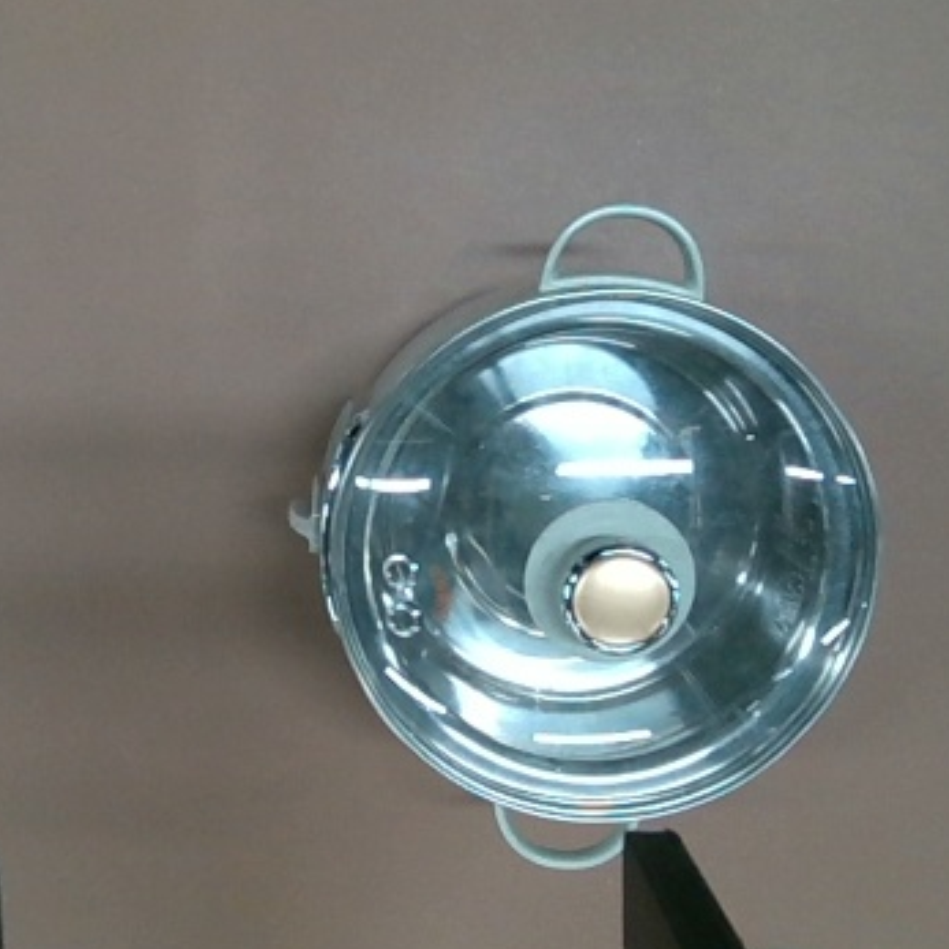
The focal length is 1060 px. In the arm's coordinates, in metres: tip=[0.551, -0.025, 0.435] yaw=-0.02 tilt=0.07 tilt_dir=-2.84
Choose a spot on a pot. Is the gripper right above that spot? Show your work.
Pot: pixel (589, 523)
Going straight down, the gripper lands at: (400, 488)
Gap right in the image: about 0.082 m
Gap up in the image: about -0.005 m
Image right, in the arm's axes = (cos(yaw), sin(yaw)) = (cos(-0.02), sin(-0.02)) = (1.000, -0.020)
Image up, in the arm's axes = (-sin(yaw), cos(yaw)) = (0.020, 1.000)
Move = gap right * image right + gap up * image up = 0.082 * (1.000, -0.020) + (-0.005) * (0.020, 1.000) = (0.082, -0.007) m
Goal = tip + move = (0.551, -0.025) + (0.082, -0.007) = (0.633, -0.032) m
Distance to move = sqrt(0.082^2 + (-0.007)^2) = 0.082 m
Lined up (within 0.02 m)? 0.082 >= 0.02, so no
